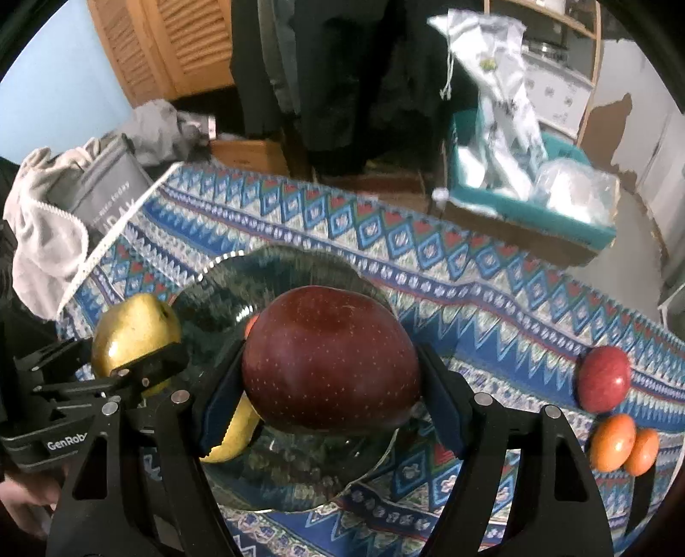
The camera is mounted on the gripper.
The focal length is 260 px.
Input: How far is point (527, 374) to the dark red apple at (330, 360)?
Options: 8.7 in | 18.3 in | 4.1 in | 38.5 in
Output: 8.7 in
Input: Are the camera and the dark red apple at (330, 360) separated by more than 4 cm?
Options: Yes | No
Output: Yes
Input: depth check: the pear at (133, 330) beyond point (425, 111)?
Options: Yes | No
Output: No
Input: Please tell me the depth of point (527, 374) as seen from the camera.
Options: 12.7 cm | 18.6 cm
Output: 18.6 cm
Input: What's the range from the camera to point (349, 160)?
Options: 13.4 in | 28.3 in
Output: 28.3 in
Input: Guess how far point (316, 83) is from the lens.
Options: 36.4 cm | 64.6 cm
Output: 36.4 cm
